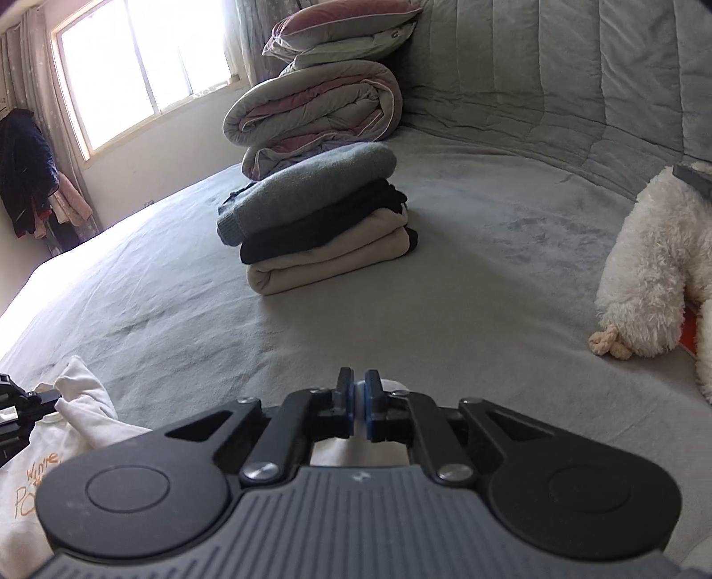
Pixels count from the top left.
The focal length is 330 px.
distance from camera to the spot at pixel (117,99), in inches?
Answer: It's about 67.3 in away.
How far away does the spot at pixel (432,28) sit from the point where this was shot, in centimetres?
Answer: That's 65.7 cm.
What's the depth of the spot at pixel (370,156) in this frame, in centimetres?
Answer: About 31.5 cm.
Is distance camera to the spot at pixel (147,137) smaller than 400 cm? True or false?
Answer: true
